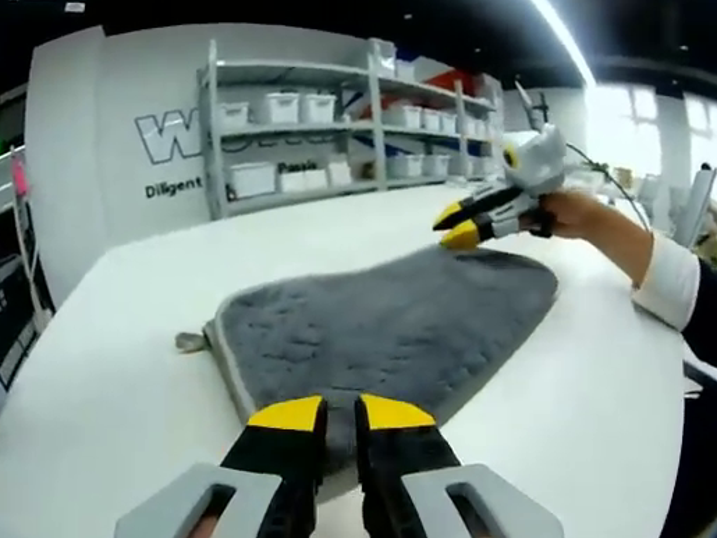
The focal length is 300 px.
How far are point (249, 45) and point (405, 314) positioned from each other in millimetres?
3017

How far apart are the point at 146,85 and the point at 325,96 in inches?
62.38

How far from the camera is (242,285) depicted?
0.38m

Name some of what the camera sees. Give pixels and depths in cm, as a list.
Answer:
- grey shelf rack (343, 109): 282.3 cm
- lettered white wall (123, 114): 159.9 cm

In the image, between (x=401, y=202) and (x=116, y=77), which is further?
(x=116, y=77)

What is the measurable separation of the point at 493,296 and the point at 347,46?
3.53m

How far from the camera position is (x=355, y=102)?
2.85m

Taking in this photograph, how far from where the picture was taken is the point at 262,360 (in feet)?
0.60

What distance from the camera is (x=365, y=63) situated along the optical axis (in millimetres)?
2486

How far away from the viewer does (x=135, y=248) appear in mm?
704

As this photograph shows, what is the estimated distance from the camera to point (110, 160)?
1.65 meters

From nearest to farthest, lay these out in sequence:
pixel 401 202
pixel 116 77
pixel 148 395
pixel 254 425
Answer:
pixel 254 425 → pixel 148 395 → pixel 401 202 → pixel 116 77

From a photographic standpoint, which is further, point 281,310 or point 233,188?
point 233,188

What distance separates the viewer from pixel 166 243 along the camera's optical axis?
0.72 meters

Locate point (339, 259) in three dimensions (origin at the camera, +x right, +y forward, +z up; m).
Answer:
(-0.030, 0.452, 0.014)

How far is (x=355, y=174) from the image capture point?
3.12 m

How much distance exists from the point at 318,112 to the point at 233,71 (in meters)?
0.78

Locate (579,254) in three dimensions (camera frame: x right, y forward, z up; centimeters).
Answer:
(39.0, 40.9, 2.4)
